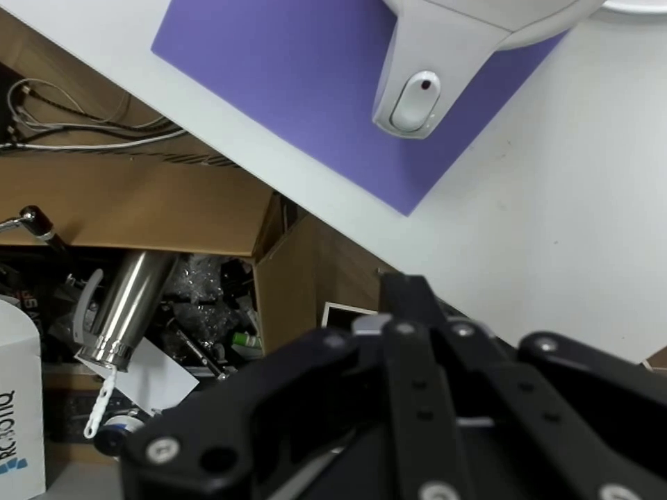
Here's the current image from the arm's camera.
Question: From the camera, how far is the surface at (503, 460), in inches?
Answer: approximately 3.5 inches

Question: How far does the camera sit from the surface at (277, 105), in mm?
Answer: approximately 421 millimeters

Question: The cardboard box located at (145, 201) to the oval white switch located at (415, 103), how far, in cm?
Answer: approximately 74.7 centimeters

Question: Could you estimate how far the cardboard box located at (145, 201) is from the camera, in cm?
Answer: approximately 89.0 centimeters

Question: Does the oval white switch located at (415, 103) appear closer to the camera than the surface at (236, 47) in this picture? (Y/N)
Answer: Y

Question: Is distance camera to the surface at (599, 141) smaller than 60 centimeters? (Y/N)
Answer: Y

